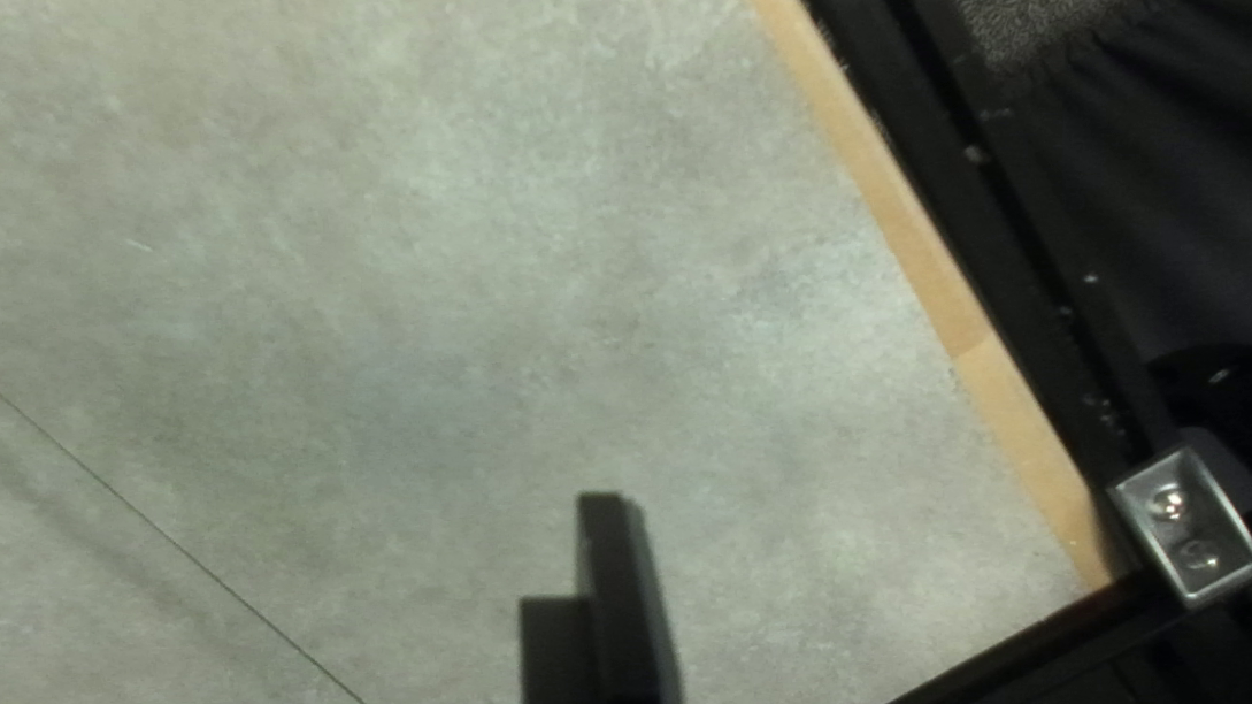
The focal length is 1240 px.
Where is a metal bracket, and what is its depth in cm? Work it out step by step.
Pixel: (1169, 495)
Edge pixels: (1147, 464), (1229, 590)
Size in the image = √((1229 - 1147)² + (590 - 464)²) = 150 px
Actual size ≈ 3.4 cm
Distance = focal length · actual size / size in the image = 1240 · 3.4 / 150 = 28.1 cm
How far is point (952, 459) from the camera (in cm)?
27.7
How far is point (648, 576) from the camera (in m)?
0.128
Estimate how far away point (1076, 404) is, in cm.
27.5
